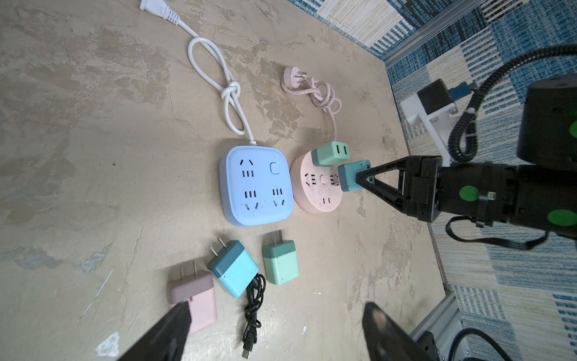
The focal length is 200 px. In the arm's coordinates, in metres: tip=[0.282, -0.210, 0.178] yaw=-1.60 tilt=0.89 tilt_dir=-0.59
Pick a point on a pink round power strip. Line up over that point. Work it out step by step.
Pink round power strip: pixel (317, 192)
Going straight down, the gripper lands at: (192, 256)
Offset right in the image ≈ 0.176 m
Offset up in the image ≈ 0.081 m
Image right, in the arm's axes = (cos(yaw), sin(yaw)) = (cos(-1.60), sin(-1.60)) = (-0.029, -1.000)
Image up, in the arm's axes = (-sin(yaw), cos(yaw)) = (1.000, -0.029)
Move = offset right × image right + offset up × image up = 0.176 × (-0.029, -1.000) + 0.081 × (1.000, -0.029) = (0.076, -0.178) m
Target = tip + move = (0.282, -0.210) + (0.076, -0.178) = (0.358, -0.388) m
Distance to move = √(0.076² + (-0.178)²) = 0.194 m
Lined up already (within 0.02 m)? 0.194 ≥ 0.02, so no
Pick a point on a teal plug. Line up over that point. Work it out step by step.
Teal plug: pixel (279, 253)
Going straight down, the gripper lands at: (192, 256)
Offset right in the image ≈ 0.101 m
Offset up in the image ≈ -0.002 m
Image right, in the arm's axes = (cos(yaw), sin(yaw)) = (cos(-1.60), sin(-1.60)) = (-0.029, -1.000)
Image up, in the arm's axes = (-sin(yaw), cos(yaw)) = (1.000, -0.029)
Move = offset right × image right + offset up × image up = 0.101 × (-0.029, -1.000) + (-0.002) × (1.000, -0.029) = (-0.005, -0.101) m
Target = tip + move = (0.282, -0.210) + (-0.005, -0.101) = (0.277, -0.311) m
Distance to move = √((-0.005)² + (-0.101)²) = 0.101 m
Lined up already (within 0.02 m)? 0.101 ≥ 0.02, so no
